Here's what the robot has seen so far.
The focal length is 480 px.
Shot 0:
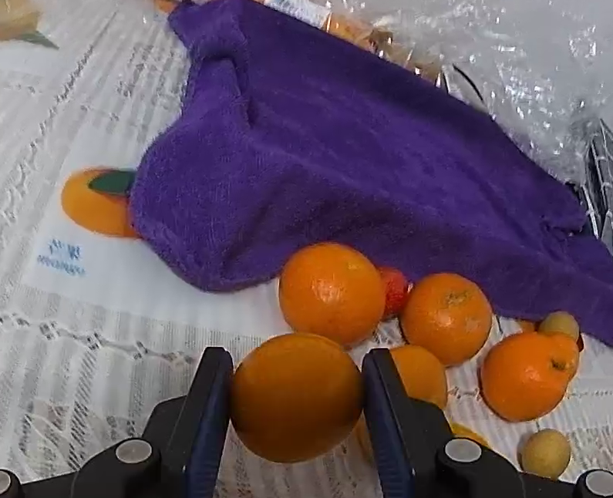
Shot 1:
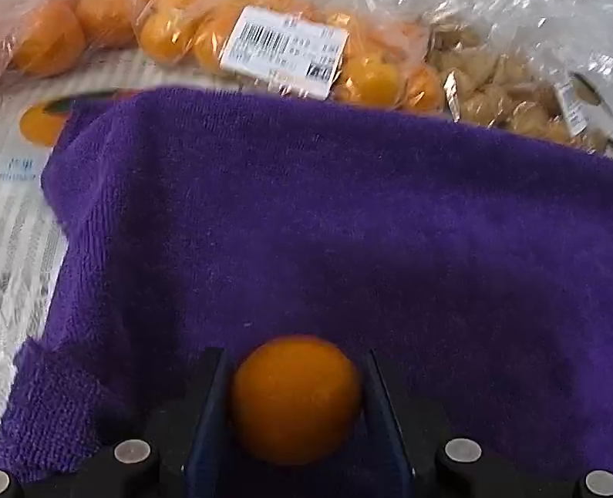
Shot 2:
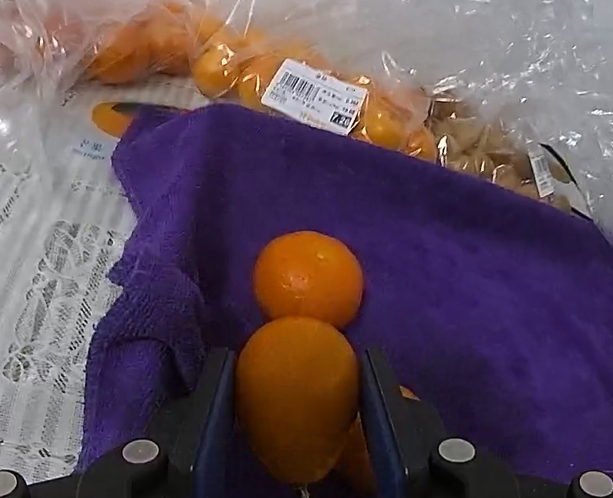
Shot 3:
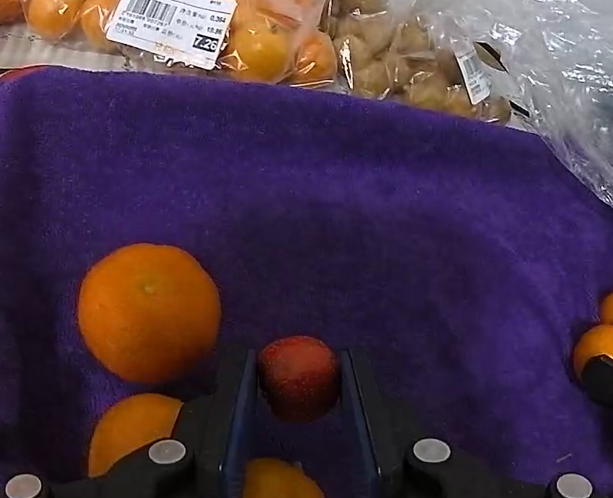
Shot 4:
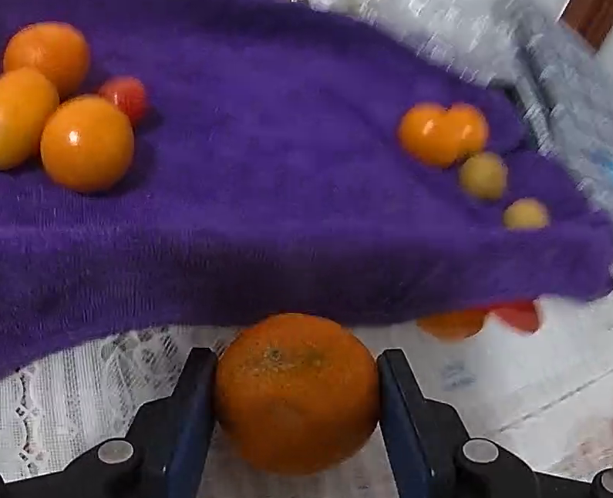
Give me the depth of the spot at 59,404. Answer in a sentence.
From the lens, the spot at 59,404 is about 11.4 cm away.
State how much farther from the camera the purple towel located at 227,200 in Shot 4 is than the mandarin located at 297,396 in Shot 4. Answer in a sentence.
The offset in depth of the purple towel located at 227,200 in Shot 4 relative to the mandarin located at 297,396 in Shot 4 is 8.4 cm.
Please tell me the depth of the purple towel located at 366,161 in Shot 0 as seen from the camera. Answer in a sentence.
The distance from the camera to the purple towel located at 366,161 in Shot 0 is 29.2 cm.
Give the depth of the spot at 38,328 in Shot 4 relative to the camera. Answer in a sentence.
Relative to the camera, the spot at 38,328 in Shot 4 sits at a depth of 11.3 cm.
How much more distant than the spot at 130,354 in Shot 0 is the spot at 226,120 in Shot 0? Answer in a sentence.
The spot at 226,120 in Shot 0 is farther from the camera than the spot at 130,354 in Shot 0 by 4.8 cm.
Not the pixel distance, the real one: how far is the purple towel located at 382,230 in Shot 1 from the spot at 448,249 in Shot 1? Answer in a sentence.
The purple towel located at 382,230 in Shot 1 and the spot at 448,249 in Shot 1 are 3.0 cm apart.
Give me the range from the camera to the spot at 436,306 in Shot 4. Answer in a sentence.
From the lens, the spot at 436,306 in Shot 4 is about 18.3 cm away.
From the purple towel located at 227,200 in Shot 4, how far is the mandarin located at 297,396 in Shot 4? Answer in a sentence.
As the crow flies, the purple towel located at 227,200 in Shot 4 to the mandarin located at 297,396 in Shot 4 is 10.3 cm.
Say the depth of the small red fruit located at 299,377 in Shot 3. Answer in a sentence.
From where the picture was taken, the small red fruit located at 299,377 in Shot 3 is about 11.2 cm away.
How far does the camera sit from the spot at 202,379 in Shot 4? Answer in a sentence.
The z-distance from the camera to the spot at 202,379 in Shot 4 is 10.4 cm.
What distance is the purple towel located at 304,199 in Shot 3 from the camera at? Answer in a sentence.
Judging by eye, the purple towel located at 304,199 in Shot 3 is 19.4 cm from the camera.
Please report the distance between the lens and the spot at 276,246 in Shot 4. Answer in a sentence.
The range from the camera to the spot at 276,246 in Shot 4 is 13.2 cm.
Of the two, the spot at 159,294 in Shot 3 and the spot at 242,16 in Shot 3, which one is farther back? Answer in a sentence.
Of the spot at 159,294 in Shot 3 and the spot at 242,16 in Shot 3, the one farther from the camera is the spot at 242,16 in Shot 3.
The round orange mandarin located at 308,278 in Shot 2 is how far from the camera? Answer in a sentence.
Relative to the camera, the round orange mandarin located at 308,278 in Shot 2 sits at a depth of 16.3 cm.
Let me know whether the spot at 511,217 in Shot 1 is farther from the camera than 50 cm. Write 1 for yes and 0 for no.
0
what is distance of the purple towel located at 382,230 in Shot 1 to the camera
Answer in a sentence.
Measured from the camera, the purple towel located at 382,230 in Shot 1 is 18.7 cm away.
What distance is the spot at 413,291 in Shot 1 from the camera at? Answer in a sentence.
The spot at 413,291 in Shot 1 lies at roughly 17.3 cm from the camera.
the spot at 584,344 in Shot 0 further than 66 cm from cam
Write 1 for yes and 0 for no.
0
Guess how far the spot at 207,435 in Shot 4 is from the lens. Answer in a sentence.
The depth of the spot at 207,435 in Shot 4 is 9.9 cm.
